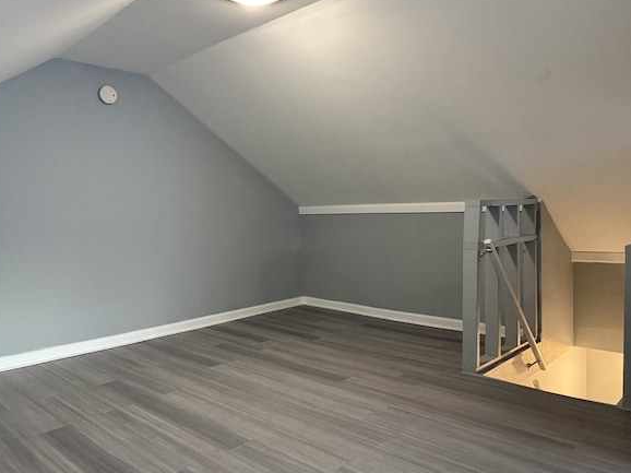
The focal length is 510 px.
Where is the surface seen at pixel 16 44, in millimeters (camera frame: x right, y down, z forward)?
(-1331, -857, 2270)

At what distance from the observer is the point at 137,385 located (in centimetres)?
321

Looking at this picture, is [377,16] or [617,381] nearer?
[377,16]

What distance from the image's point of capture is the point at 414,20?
2.77 metres

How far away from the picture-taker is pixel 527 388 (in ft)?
9.99

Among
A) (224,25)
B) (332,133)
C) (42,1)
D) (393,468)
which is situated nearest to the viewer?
(42,1)

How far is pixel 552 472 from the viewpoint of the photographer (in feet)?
6.85

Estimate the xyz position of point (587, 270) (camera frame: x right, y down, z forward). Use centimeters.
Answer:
(230, 28, 429)

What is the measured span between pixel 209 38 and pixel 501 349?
3.03 metres

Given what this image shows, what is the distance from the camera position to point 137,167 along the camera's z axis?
4247mm

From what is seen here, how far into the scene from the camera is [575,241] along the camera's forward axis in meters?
4.20

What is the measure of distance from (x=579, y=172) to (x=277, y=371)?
7.97 feet

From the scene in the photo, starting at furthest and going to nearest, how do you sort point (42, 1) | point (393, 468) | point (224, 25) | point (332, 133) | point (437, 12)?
point (332, 133)
point (224, 25)
point (437, 12)
point (393, 468)
point (42, 1)

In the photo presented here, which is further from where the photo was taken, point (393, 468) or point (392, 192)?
point (392, 192)

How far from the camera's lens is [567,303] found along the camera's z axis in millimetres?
4351

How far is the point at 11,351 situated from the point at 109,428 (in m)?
1.46

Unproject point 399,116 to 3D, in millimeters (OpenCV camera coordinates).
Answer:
(593, -852, 3614)

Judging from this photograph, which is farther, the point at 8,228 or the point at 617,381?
the point at 617,381

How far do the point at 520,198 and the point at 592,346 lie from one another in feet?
5.08

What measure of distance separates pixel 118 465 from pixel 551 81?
2901mm

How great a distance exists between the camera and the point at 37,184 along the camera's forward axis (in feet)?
12.0

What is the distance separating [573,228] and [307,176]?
237cm

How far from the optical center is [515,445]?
233 centimetres
